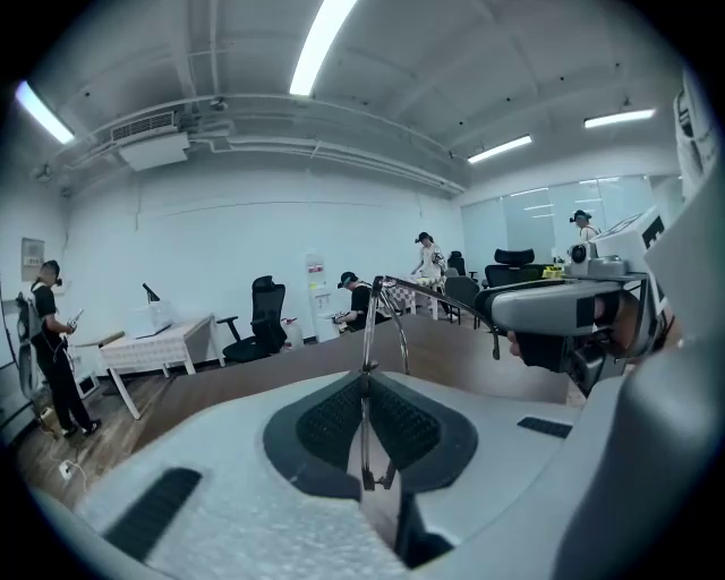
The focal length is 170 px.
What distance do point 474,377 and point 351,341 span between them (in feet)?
1.62

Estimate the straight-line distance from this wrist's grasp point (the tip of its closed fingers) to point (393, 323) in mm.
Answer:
802

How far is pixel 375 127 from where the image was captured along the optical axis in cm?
230.2

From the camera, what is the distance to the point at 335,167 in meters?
2.56

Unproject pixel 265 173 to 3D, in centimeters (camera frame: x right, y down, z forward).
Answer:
(-141.2, -166.0, 205.5)

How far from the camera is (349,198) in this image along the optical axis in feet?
8.84

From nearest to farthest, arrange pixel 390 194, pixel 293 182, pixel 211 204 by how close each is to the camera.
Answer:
pixel 211 204 → pixel 293 182 → pixel 390 194

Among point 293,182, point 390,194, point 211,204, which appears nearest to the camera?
point 211,204

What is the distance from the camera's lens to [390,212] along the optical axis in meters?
3.08

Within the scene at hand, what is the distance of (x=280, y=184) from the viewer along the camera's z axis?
2.17 metres

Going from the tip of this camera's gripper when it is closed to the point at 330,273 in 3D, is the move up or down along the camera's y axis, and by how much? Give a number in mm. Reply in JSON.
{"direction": "up", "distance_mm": 254}

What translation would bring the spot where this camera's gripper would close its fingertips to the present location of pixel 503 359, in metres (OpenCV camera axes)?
(0.437, 0.177, 0.315)

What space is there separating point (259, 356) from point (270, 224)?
5.669 feet

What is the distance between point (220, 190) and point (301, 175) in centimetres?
122.1

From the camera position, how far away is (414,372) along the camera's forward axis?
18.66 inches

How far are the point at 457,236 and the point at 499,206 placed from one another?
129.0cm

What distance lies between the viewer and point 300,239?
7.711 ft

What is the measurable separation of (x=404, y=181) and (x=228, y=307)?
12.909 ft

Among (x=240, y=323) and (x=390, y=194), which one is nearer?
(x=240, y=323)

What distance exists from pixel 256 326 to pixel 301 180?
2.19 meters

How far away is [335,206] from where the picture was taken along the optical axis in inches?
101.99

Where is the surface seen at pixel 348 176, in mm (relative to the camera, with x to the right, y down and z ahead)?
(-236, -1929, 2679)

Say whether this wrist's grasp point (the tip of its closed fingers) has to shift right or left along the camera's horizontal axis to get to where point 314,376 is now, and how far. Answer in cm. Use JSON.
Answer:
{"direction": "left", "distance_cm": 16.1}

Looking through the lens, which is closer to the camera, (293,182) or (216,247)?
(216,247)

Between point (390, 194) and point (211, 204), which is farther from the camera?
point (390, 194)

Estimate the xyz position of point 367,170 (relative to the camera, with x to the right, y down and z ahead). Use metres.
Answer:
(0.106, -2.185, 2.856)

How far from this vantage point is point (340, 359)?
595mm
